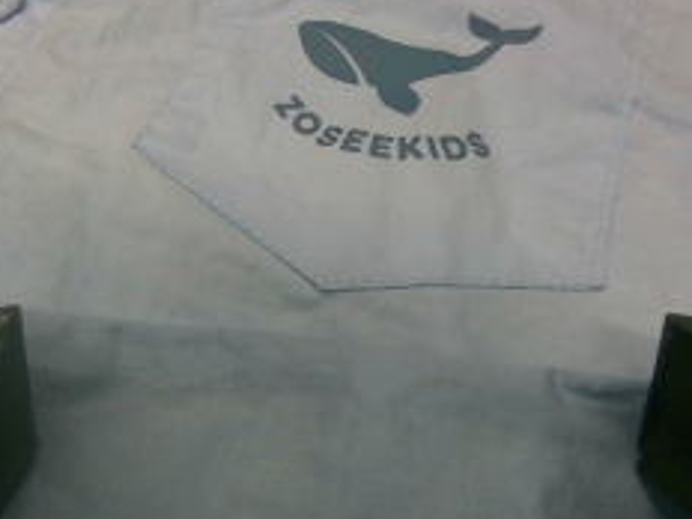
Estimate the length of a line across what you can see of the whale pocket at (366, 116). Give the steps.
Real size: about 8.9 cm
Edge pixels: (161, 107), (626, 129)
Apparent size = sqrt((626 - 161)^2 + (129 - 107)^2) = 466 px
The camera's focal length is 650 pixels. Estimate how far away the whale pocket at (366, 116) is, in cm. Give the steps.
Distance = focal length * real size / apparent size = 650 * 8.9 / 466 = 12.4 cm
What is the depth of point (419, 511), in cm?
9.1
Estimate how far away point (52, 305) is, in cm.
10.5
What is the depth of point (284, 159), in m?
0.119
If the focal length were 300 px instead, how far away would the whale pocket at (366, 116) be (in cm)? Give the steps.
Distance = focal length * real size / apparent size = 300 * 8.9 / 466 = 5.7 cm
